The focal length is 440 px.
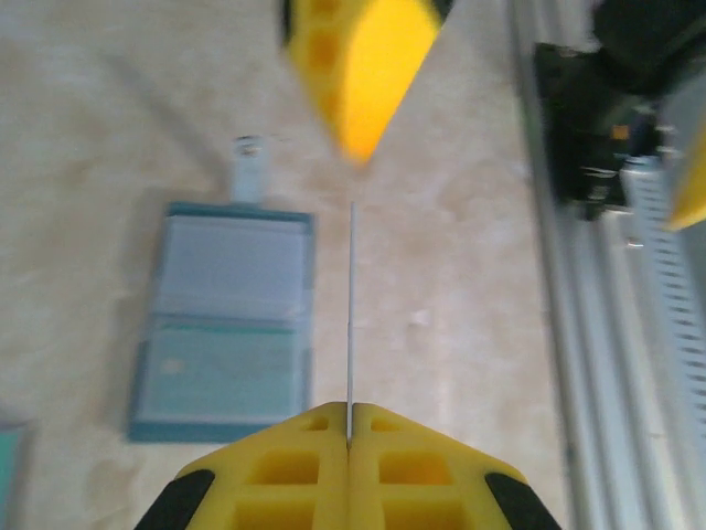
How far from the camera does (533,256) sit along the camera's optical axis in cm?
35.0

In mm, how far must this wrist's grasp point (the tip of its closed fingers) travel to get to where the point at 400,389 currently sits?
202

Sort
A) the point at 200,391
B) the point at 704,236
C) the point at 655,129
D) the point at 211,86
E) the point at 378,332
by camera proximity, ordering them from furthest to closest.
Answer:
the point at 655,129, the point at 704,236, the point at 211,86, the point at 378,332, the point at 200,391

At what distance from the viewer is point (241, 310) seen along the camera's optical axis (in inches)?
11.06

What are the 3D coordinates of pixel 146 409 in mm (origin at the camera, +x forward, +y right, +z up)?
(250, -116, -81)

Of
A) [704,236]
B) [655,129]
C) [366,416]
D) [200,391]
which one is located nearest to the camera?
[366,416]

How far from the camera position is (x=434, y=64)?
0.423m

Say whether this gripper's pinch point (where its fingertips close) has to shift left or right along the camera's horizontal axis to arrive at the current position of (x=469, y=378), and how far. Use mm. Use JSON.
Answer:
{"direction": "right", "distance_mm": 84}

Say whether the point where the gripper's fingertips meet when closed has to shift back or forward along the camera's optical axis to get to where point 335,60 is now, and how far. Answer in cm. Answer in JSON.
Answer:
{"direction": "forward", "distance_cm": 2.2}

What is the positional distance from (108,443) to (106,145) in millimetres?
211

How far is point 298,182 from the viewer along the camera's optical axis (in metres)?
0.339

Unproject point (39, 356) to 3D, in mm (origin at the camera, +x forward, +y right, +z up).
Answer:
(256, -183, -52)

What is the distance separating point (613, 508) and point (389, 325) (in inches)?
7.33

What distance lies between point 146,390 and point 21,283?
4.28 inches

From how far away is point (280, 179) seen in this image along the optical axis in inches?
13.29

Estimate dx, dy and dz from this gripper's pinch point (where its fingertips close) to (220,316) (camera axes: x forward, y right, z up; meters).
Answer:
(0.184, -0.081, 0.004)

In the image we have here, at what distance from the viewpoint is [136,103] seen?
342mm

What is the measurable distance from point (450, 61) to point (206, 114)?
0.245 m

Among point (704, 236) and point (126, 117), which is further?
point (704, 236)

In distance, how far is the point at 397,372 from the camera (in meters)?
0.291

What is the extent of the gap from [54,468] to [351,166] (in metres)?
0.280

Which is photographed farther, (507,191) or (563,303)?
(507,191)

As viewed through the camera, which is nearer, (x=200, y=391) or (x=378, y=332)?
(x=200, y=391)

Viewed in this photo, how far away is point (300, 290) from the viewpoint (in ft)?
0.961

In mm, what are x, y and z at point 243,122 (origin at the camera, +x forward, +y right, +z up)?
(354, -84, 120)

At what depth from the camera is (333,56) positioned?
0.381ft

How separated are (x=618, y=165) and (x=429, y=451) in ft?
1.341
